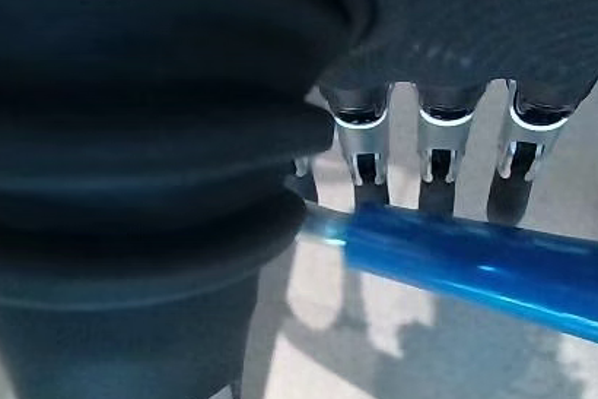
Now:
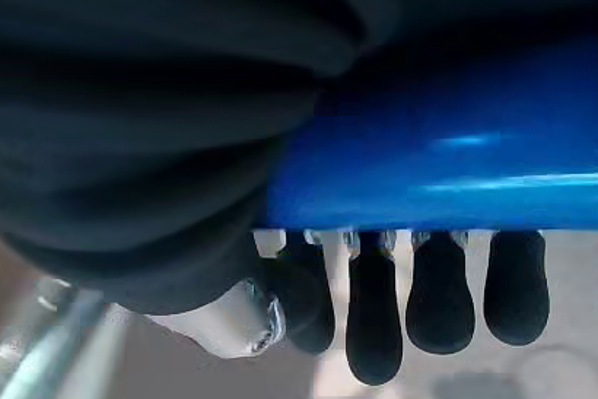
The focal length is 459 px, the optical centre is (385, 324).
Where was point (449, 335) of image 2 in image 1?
moved
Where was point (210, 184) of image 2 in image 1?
on the gripper
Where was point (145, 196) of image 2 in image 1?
on the gripper
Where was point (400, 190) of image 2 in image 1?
moved
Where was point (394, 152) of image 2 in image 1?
moved
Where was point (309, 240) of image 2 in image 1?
on the gripper
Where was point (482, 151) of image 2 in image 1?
moved
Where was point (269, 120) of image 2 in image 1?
on the gripper
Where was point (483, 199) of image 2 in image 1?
moved
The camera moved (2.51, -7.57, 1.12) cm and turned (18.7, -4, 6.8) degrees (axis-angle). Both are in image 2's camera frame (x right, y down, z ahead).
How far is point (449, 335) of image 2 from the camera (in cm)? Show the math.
In image 1: it moved, so can't triangulate
Depth ≈ 12.7 cm
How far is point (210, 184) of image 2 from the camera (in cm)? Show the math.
In image 1: it moves with the camera, so can't triangulate
Depth ≈ 6.5 cm
